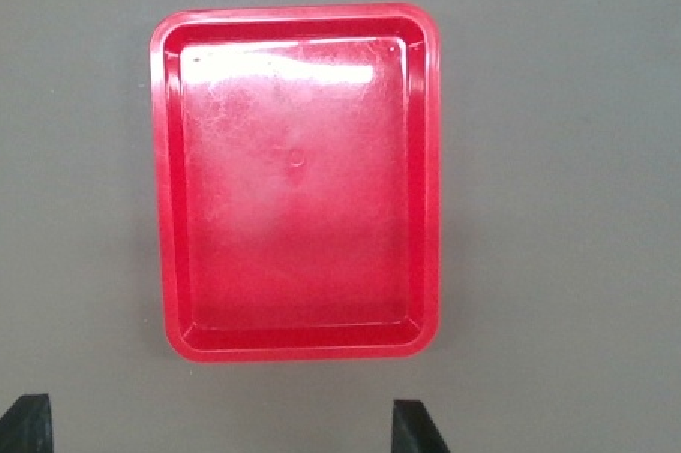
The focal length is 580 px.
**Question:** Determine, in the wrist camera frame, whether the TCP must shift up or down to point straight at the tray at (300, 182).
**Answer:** up

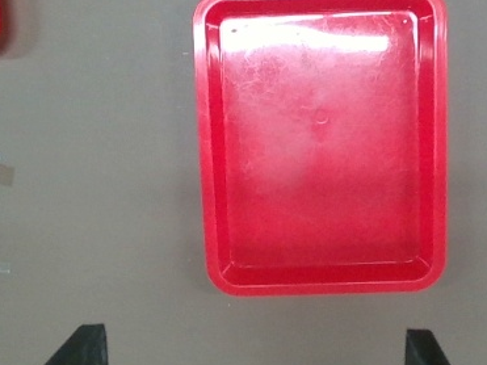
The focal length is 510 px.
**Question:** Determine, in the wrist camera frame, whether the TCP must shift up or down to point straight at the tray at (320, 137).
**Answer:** up

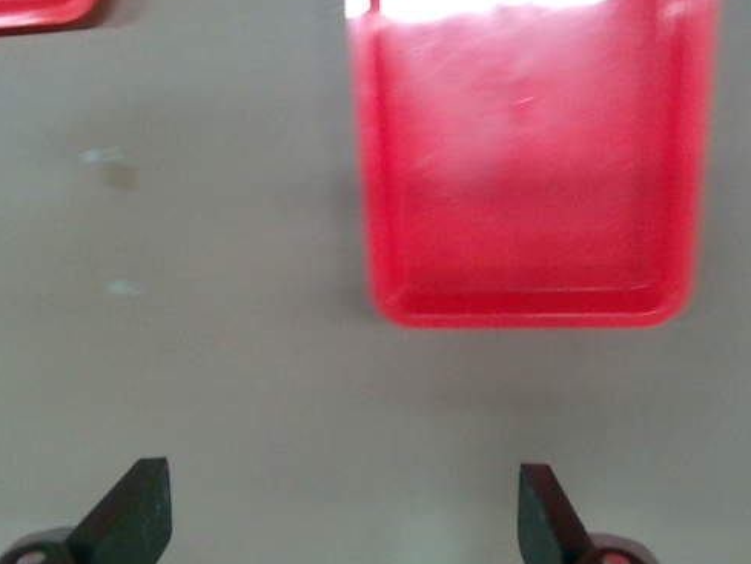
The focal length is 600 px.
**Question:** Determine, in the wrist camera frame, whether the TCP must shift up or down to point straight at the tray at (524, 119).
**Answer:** up

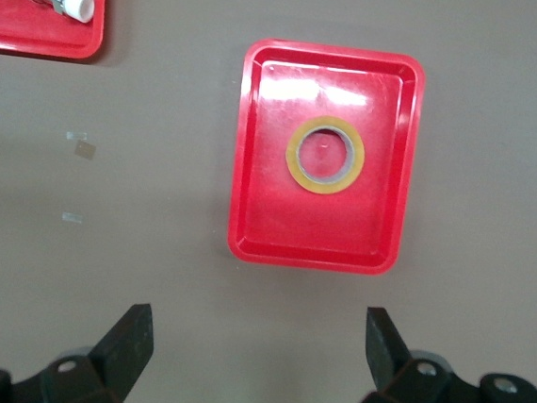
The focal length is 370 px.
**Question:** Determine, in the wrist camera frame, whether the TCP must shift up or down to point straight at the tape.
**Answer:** up

